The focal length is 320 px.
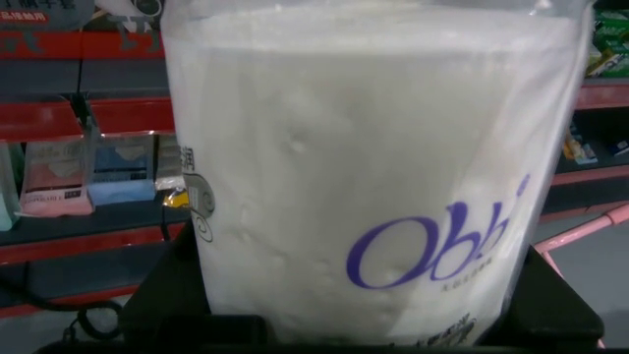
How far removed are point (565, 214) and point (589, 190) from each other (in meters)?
0.14

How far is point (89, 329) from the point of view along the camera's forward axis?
951 mm

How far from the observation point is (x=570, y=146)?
3.243ft

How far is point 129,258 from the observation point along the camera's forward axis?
0.99 meters

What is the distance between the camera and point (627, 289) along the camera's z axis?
1405 mm

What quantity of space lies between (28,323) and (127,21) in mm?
1075

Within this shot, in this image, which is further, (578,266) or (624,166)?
(578,266)

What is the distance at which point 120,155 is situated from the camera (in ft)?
2.20

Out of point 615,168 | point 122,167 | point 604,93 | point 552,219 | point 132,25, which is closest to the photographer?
point 132,25

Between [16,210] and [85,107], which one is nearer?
[85,107]

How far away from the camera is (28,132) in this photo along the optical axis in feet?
1.00

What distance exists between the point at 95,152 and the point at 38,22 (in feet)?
1.47

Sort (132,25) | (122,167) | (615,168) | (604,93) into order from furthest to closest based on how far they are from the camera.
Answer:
(615,168) → (122,167) → (604,93) → (132,25)

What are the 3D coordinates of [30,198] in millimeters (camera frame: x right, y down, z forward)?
(-526, 37, 613)

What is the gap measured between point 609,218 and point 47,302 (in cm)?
131.5

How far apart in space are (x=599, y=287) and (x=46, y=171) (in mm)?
2005

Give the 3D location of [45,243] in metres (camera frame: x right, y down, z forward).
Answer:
(-0.505, 0.124, 0.621)

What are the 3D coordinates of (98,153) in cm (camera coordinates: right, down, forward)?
(-43.3, -5.0, 66.5)

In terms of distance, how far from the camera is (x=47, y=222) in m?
0.63

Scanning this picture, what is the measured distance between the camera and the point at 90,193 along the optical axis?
25.12 inches

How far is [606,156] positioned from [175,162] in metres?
1.26

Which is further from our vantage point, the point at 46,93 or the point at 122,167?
the point at 122,167

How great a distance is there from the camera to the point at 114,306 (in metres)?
0.97
